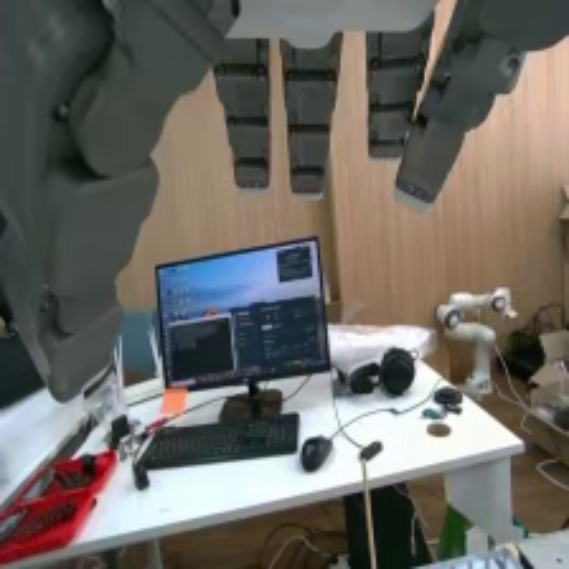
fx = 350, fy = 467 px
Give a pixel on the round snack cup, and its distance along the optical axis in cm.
Can't see any round snack cup

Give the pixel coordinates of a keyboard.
(219, 443)

